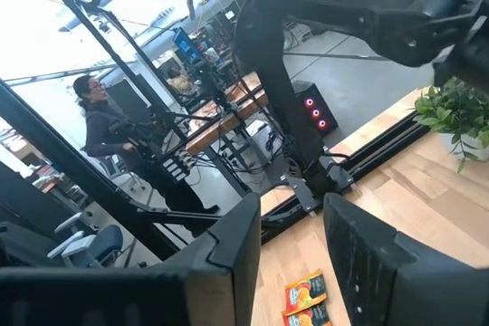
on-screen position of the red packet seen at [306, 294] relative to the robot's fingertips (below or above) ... below
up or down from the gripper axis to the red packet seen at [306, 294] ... down
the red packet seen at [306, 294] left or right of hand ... right
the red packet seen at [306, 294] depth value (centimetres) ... 49.2
